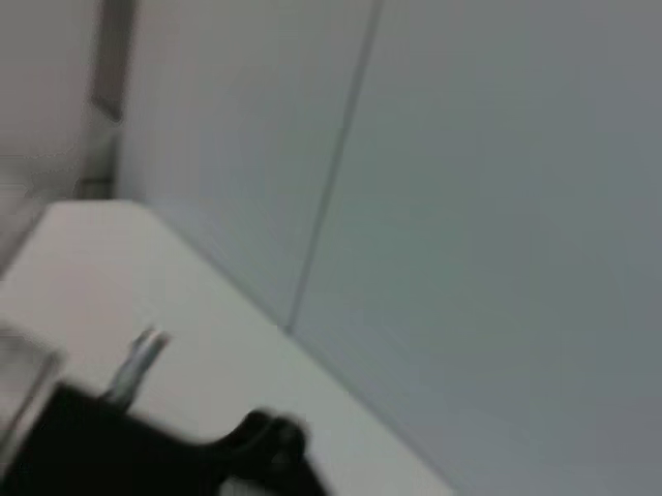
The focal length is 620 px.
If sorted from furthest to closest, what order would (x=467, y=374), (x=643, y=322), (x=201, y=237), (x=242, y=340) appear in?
1. (x=201, y=237)
2. (x=242, y=340)
3. (x=467, y=374)
4. (x=643, y=322)

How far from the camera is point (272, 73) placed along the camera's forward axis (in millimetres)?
579

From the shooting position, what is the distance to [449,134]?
44.3 cm

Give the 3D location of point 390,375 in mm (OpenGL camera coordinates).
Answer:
(43, -103, -510)

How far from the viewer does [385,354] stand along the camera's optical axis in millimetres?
511

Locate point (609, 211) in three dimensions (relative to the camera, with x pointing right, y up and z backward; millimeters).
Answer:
(161, 23, -375)

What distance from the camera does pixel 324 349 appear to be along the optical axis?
0.563m

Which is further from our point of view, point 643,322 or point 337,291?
point 337,291

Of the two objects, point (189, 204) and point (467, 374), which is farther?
point (189, 204)

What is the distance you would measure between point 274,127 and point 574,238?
0.303 m

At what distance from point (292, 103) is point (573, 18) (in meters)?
0.262

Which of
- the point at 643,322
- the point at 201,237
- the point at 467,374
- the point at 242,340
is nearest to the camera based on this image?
the point at 643,322

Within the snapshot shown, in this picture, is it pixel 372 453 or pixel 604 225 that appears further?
pixel 372 453

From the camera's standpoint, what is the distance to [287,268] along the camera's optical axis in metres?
0.586

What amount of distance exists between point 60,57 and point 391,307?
19.62 inches

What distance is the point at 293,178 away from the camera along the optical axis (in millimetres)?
559

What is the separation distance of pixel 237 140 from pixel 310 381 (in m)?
0.252

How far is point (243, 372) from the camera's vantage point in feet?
1.720

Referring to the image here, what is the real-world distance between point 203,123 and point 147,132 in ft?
0.385

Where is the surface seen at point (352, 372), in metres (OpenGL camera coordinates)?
(0.012, -0.106, -0.541)

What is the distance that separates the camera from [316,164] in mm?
536

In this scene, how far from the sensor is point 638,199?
1.194 ft

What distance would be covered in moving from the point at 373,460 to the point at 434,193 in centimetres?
20.5
